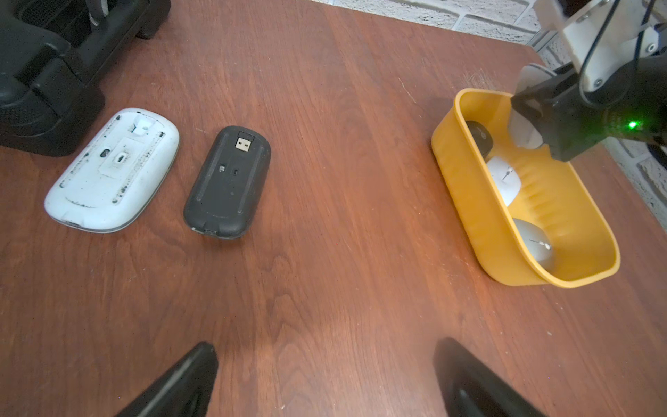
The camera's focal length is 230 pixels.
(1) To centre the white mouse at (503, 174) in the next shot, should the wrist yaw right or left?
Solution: right
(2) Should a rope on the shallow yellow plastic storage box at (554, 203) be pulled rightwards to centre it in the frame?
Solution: no
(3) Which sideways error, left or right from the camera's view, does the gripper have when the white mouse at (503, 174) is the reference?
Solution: left
